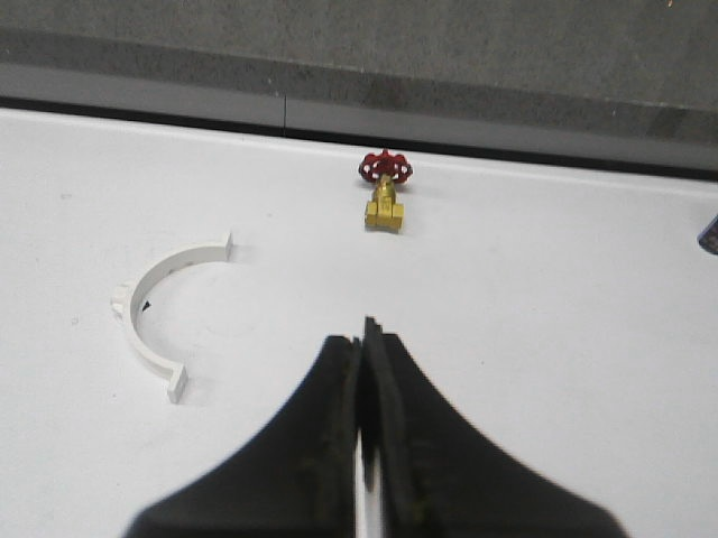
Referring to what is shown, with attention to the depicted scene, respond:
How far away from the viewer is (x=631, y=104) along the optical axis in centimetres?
53.6

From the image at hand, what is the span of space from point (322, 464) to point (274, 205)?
0.465m

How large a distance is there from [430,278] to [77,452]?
0.968 ft

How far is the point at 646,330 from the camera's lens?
472 millimetres

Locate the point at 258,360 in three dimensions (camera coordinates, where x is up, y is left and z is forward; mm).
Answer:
(-88, 77, 417)

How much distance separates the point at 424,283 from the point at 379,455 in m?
0.399

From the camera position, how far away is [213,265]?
0.473 meters

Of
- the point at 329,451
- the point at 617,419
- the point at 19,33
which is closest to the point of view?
the point at 329,451

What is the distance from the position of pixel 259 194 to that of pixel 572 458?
348mm

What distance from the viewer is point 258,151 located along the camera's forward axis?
0.572 meters

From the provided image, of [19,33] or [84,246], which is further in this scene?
[19,33]

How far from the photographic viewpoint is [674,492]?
383 millimetres

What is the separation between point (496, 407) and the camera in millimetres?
411

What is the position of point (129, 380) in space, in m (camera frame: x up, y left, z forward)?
(-0.098, 0.165, 0.397)

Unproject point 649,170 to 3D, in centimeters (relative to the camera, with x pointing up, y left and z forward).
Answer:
(8.2, -32.3, 61.9)

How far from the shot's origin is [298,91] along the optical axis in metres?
0.545

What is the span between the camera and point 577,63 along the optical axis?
57.0 centimetres

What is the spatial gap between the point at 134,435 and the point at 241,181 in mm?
257

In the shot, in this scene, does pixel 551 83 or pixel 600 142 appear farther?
pixel 600 142

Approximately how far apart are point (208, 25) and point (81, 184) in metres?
0.195

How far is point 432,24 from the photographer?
58.1cm

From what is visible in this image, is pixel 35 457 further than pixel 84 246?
No

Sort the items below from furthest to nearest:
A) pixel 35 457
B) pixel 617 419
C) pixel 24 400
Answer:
pixel 617 419, pixel 24 400, pixel 35 457
